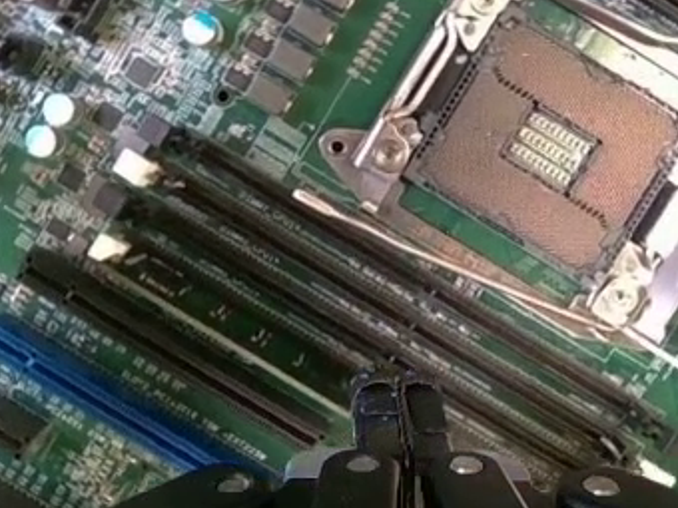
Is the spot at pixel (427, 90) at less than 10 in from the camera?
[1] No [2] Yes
[2]
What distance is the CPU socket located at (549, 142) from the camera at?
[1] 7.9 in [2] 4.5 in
[1]
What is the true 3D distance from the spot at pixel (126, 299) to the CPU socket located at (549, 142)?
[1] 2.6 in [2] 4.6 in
[2]
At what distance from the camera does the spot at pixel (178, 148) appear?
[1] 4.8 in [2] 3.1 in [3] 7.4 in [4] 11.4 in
[3]
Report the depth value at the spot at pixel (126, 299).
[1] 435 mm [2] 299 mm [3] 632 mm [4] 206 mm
[4]
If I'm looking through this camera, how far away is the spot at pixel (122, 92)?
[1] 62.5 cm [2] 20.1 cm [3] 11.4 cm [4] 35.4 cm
[2]
